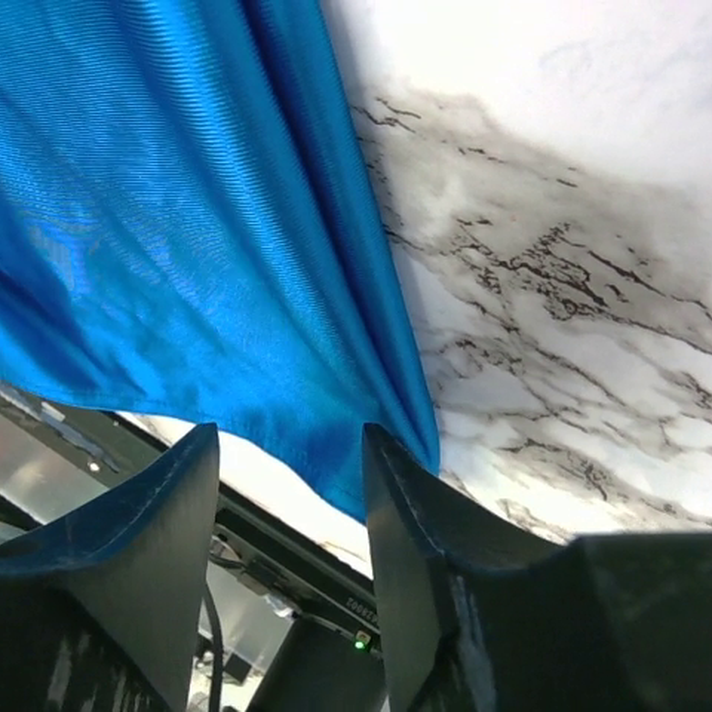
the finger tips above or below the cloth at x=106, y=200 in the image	below
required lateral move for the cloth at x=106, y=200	left
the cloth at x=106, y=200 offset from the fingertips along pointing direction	4.6 cm
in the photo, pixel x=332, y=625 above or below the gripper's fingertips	below
